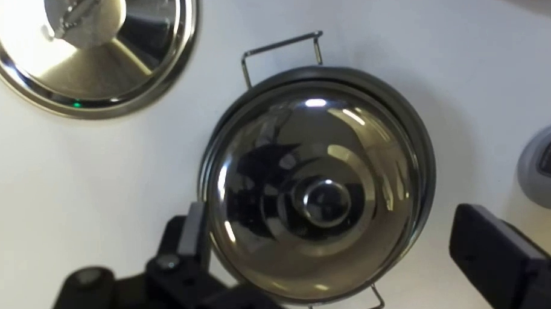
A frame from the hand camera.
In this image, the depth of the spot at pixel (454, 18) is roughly 21.7 cm.
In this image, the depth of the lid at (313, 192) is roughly 16.9 cm.
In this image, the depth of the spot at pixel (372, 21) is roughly 21.3 cm.
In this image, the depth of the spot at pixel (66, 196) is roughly 21.5 cm.
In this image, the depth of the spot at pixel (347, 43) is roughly 21.4 cm.
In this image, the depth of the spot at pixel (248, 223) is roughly 17.6 cm.
